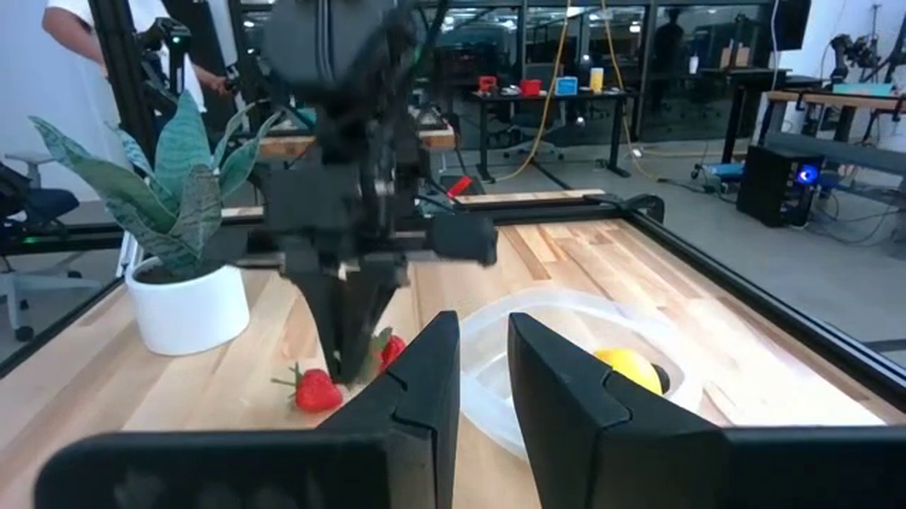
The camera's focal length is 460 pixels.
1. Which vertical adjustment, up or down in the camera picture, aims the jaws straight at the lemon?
down
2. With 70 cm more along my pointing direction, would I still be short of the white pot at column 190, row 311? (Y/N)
N
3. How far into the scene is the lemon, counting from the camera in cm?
33.2 cm
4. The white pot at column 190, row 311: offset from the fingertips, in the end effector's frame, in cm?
25.1 cm to the left / 14.2 cm down / 27.8 cm forward
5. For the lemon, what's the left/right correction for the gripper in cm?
12.1 cm to the right
